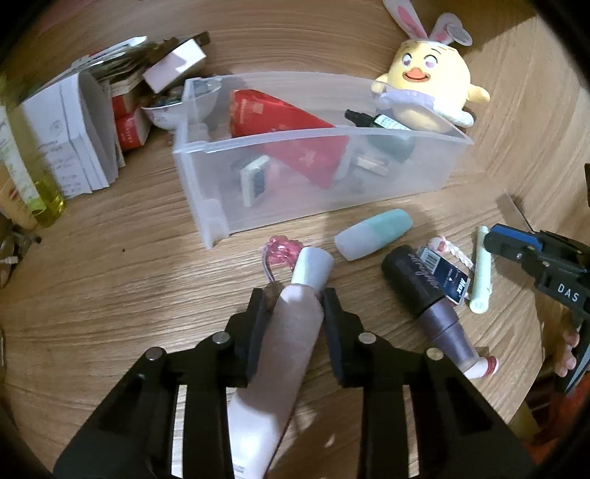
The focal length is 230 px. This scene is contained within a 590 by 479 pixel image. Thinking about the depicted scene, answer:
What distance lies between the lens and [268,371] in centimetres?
8.7

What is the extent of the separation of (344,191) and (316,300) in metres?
0.09

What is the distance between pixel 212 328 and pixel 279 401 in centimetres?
5.9

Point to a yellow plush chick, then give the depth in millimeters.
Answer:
[431,88], 237 millimeters

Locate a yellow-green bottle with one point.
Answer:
[44, 192]

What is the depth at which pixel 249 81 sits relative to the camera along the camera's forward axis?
19.8 centimetres

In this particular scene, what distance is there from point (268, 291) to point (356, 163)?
0.330ft

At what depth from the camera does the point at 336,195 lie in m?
0.17

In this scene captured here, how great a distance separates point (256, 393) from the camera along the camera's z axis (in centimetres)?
8.0

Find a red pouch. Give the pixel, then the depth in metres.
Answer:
(276,116), 0.182 metres

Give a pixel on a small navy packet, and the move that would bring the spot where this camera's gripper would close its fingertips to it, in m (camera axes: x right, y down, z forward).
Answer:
(448, 274), offset (0.115, -0.007, 0.009)

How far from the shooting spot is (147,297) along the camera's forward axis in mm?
122

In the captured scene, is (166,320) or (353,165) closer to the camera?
(166,320)

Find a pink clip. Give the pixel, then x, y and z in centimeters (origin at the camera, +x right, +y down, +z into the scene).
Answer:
[282, 252], at (-0.8, 0.9, 15.1)

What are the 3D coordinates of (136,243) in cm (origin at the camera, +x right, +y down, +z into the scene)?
(-12.4, 0.4, 14.5)

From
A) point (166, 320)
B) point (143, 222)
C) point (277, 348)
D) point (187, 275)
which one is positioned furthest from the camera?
point (143, 222)

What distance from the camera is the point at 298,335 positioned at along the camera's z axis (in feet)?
0.33

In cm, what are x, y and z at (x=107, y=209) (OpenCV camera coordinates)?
(-18.1, -2.8, 16.3)

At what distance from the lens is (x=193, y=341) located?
11.1 cm

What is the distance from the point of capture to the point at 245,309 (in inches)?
5.02

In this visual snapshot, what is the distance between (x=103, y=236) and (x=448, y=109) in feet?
1.43

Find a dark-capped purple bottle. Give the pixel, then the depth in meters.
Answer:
[424,294], 0.111 meters

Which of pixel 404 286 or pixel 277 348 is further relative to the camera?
pixel 404 286
